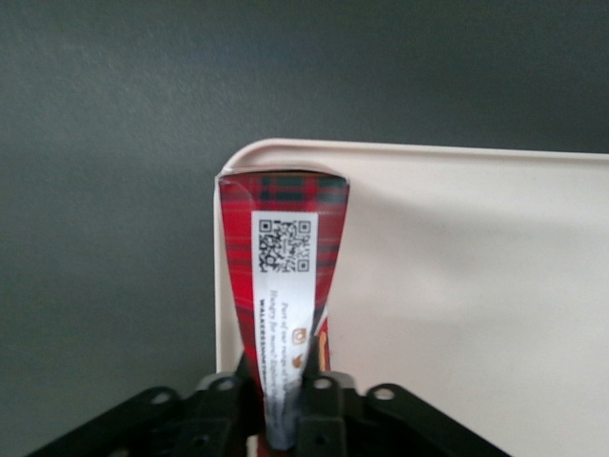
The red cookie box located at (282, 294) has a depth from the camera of 11.3 centimetres.
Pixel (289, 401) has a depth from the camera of 11.7 centimetres.
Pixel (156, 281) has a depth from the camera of 22.3 centimetres.
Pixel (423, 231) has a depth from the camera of 22.2 centimetres.
